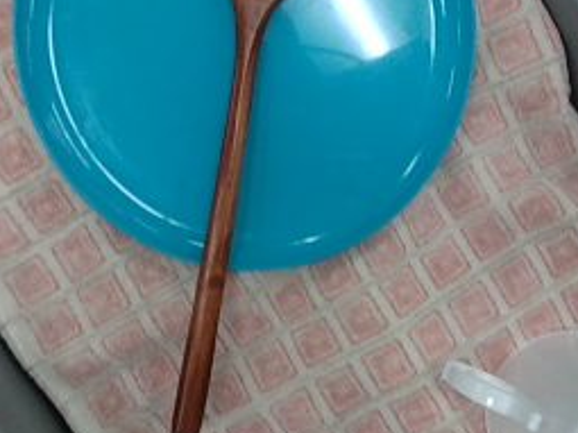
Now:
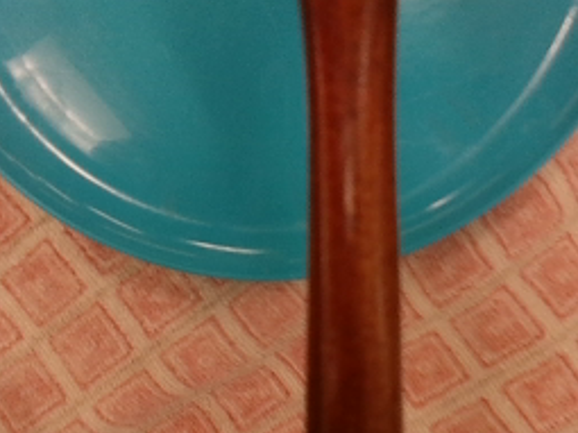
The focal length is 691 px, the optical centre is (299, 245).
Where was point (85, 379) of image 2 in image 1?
[97, 321]
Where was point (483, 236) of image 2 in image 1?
[357, 258]
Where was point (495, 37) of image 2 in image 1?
[375, 141]
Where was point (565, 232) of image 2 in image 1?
[407, 263]
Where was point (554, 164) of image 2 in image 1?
[400, 218]
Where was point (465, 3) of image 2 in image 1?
[359, 120]
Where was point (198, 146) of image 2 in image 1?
[190, 181]
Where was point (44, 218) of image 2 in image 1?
[85, 211]
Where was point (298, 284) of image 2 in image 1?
[241, 275]
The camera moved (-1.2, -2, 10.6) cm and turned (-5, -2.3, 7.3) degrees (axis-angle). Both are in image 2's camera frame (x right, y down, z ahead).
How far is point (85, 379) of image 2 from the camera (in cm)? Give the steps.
Match in image 1: (97, 321)
Lens distortion: small
Without the rotation = (97, 321) rotated by (5, 2.3, -7.3) degrees = (135, 283)
Parallax in y = 283 - 379 = -96 px
Pixels from centre = 283 - 245 = 38 px
Depth = (focal length * move down - pixels from centre * move ahead) / parallax = (691 * (-2) - 38 * 10.6) / (-96) = (-1382 - 402.8) / (-96) = -1784.8 / (-96) = 18.6 cm
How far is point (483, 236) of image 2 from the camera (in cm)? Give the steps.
Match in image 1: (357, 258)
Lens distortion: small
Without the rotation = (357, 258) rotated by (5, 2.3, -7.3) degrees = (383, 188)
Parallax in x = 383 - 483 = -100 px
Pixels from centre = 383 - 299 = 84 px
Depth = (focal length * move right - pixels from centre * move ahead) / parallax = (691 * (-1.2) - 84 * 10.6) / (-100) = (-829.2 - 890.4) / (-100) = -1719.6 / (-100) = 17.2 cm
